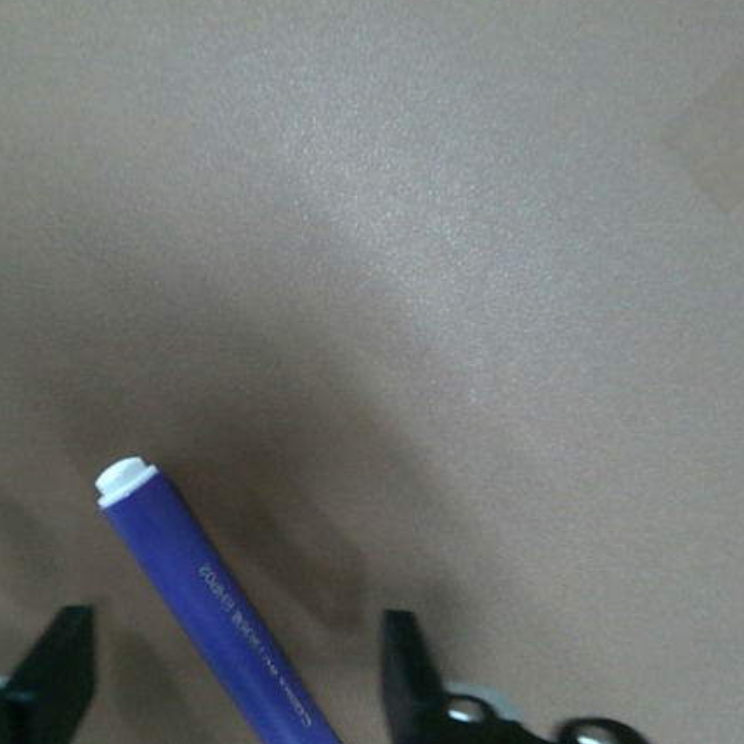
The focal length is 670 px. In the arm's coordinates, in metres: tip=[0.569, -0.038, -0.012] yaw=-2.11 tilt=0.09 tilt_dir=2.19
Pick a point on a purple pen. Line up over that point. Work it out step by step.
Purple pen: pixel (144, 509)
Where the gripper would land: (237, 639)
Error right in the image: about -0.018 m
Error up in the image: about 0.039 m
Image right, in the arm's axes = (cos(yaw), sin(yaw)) = (cos(-2.11), sin(-2.11)) = (-0.513, -0.858)
Image up, in the arm's axes = (-sin(yaw), cos(yaw)) = (0.858, -0.513)
Move = error right * image right + error up * image up = -0.018 * (-0.513, -0.858) + 0.039 * (0.858, -0.513) = (0.043, -0.005) m
New position = tip + move = (0.569, -0.038) + (0.043, -0.005) = (0.612, -0.043) m
Length of the move = sqrt(0.043^2 + (-0.005)^2) = 0.043 m
Lined up to begin with (within 0.02 m)? 0.043 >= 0.02, so no
